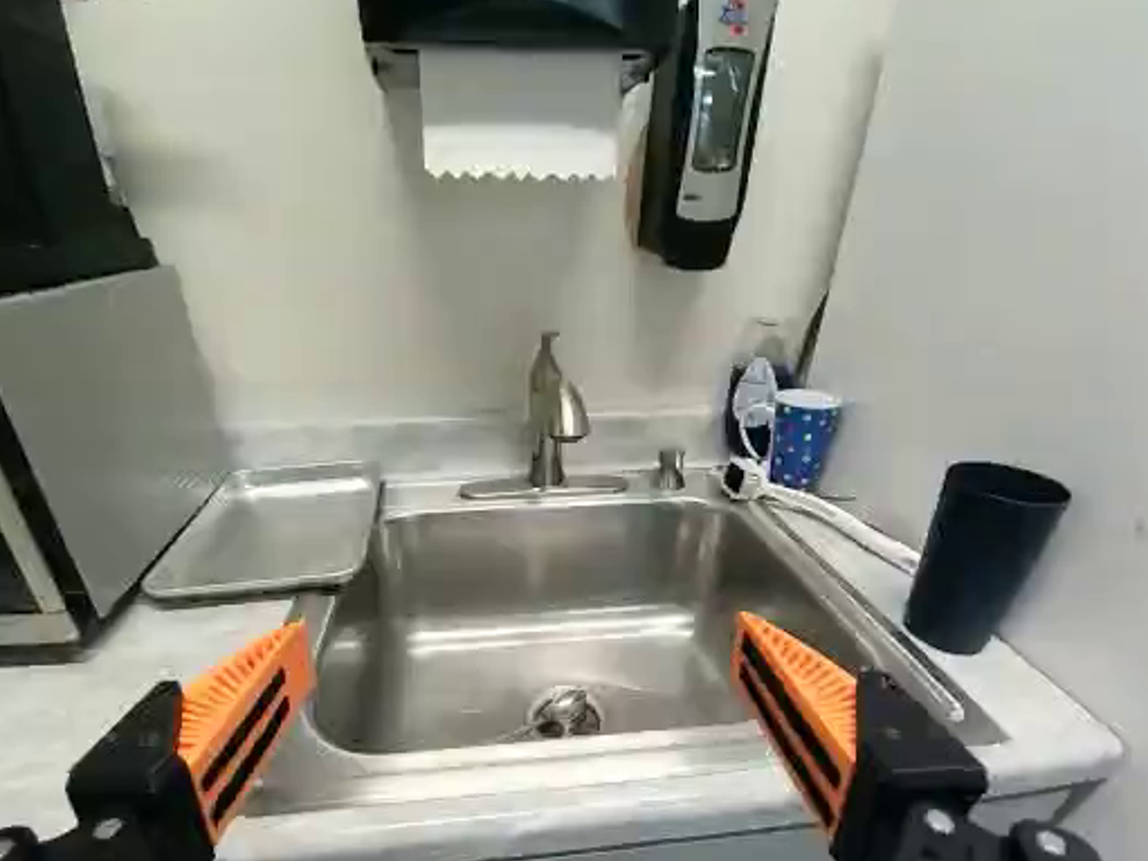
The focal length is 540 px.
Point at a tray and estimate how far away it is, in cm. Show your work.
Location: (288, 529)
Edges: (179, 539), (371, 522)
Size in the image = sqrt((371 - 179)^2 + (539 - 522)^2) = 193 px
Physical size ≈ 23.2 cm
Distance = focal length * physical size / size in the image = 540 * 23.2 / 193 = 64.9 cm
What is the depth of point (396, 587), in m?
0.776
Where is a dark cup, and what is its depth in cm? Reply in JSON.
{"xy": [998, 513], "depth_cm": 43.8}
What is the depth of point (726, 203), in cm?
68.0
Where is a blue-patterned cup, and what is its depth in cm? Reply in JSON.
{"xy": [807, 417], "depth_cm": 73.6}
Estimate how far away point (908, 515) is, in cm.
64.5
